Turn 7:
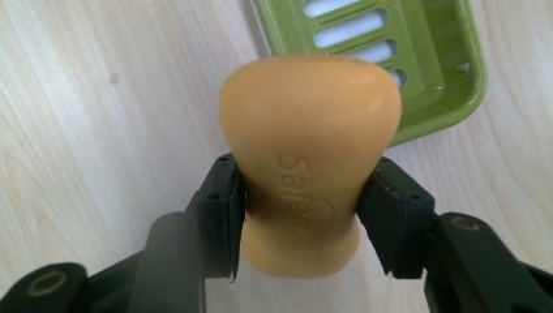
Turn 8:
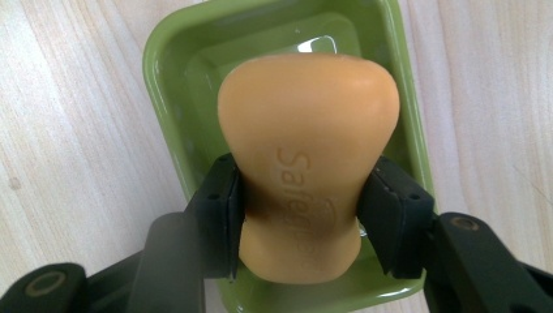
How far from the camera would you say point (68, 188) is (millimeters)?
142 mm.
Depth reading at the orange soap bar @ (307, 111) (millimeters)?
67 mm.
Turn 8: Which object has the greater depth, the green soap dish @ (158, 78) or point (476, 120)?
Point (476, 120).
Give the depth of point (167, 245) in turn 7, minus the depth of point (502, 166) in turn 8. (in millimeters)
-83 mm.
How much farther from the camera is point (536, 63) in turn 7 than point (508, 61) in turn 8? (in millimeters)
32 mm.
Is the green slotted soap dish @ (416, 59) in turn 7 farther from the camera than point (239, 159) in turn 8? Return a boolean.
True
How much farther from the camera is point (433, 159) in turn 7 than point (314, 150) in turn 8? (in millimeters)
103 mm.
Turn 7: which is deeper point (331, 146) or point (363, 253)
Point (363, 253).
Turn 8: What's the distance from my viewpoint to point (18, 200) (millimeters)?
142 mm.
